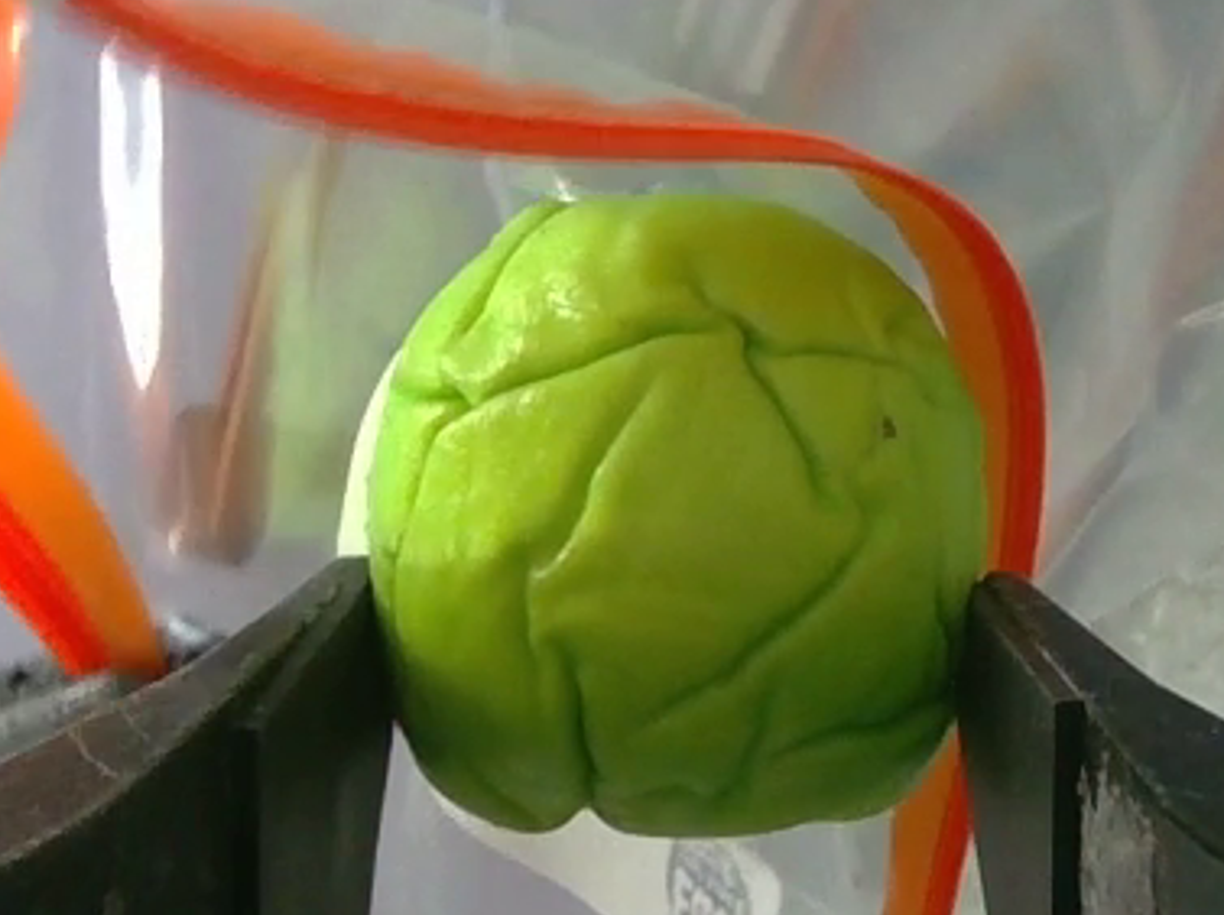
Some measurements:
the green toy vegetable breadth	5.9 cm
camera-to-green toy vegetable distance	12.2 cm
